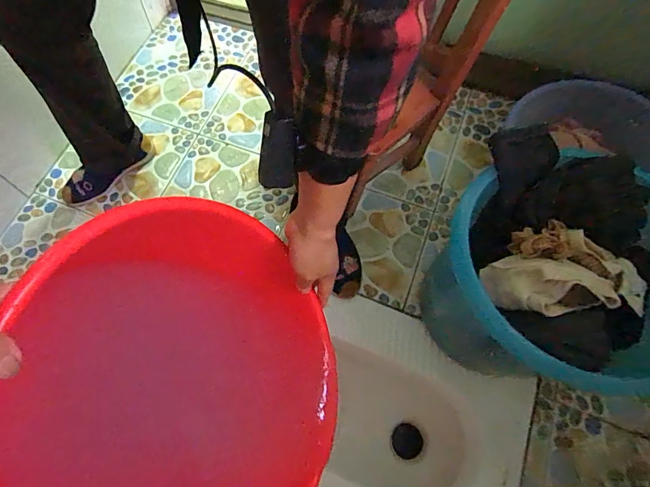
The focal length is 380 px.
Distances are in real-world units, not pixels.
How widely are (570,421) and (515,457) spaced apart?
12.1 centimetres

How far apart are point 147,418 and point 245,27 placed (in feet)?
3.531

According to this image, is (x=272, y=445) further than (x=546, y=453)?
No

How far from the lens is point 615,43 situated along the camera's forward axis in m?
0.729

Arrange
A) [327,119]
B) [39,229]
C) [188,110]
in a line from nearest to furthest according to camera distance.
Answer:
[327,119], [39,229], [188,110]

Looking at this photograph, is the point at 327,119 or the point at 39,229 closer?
the point at 327,119

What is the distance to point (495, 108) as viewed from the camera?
101.6 cm

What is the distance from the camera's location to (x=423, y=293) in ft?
2.706

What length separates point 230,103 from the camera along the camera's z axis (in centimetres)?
99.3

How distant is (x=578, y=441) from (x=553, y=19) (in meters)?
0.807

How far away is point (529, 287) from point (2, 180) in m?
1.021

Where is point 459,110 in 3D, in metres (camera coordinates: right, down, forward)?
(0.335, -0.341, 1.039)

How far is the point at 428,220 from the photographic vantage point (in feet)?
2.962

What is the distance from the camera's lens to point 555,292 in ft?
1.757

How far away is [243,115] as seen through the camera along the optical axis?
3.232 ft

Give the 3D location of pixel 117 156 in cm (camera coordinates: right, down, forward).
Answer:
(-47.6, -19.9, 82.3)

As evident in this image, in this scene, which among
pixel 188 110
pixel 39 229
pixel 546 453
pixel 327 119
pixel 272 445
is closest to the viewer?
pixel 327 119

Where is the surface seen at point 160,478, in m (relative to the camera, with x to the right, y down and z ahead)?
(-0.174, 0.248, 0.383)

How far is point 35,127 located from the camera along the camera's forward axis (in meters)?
0.809

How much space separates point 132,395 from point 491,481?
656 mm

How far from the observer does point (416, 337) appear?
787 mm

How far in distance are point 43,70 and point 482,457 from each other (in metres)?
0.997

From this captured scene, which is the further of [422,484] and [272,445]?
[422,484]
